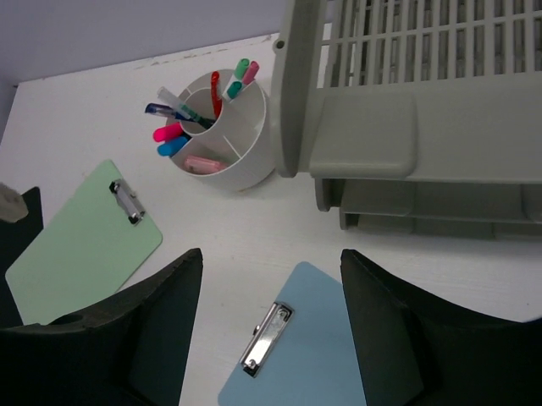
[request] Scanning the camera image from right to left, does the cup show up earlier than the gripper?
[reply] no
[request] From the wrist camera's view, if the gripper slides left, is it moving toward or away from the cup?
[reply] toward
